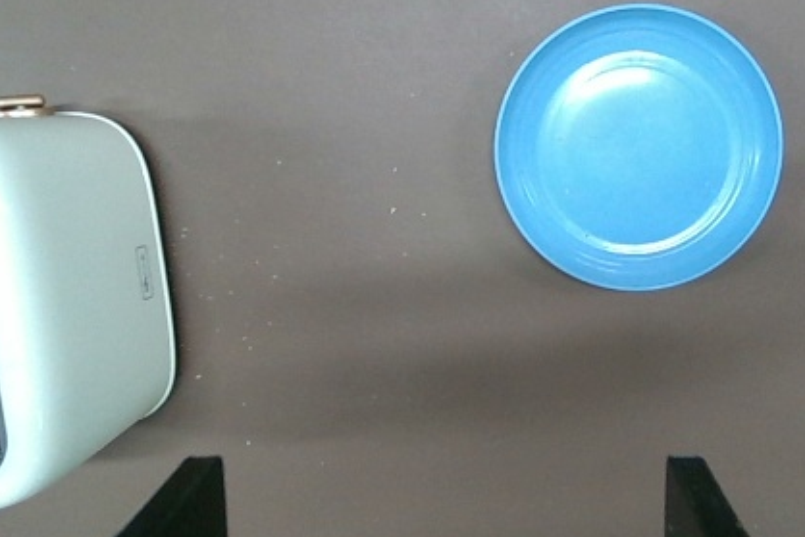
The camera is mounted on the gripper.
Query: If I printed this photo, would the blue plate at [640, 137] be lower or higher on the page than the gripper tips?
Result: higher
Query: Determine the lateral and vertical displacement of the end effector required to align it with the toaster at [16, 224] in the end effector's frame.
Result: 25.0cm left; 2.2cm up
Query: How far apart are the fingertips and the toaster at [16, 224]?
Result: around 34.7cm
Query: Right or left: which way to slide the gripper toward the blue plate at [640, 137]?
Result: right
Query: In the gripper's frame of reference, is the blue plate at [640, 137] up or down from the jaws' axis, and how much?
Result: 6.7cm up
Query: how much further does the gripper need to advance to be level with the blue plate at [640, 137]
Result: around 37.7cm
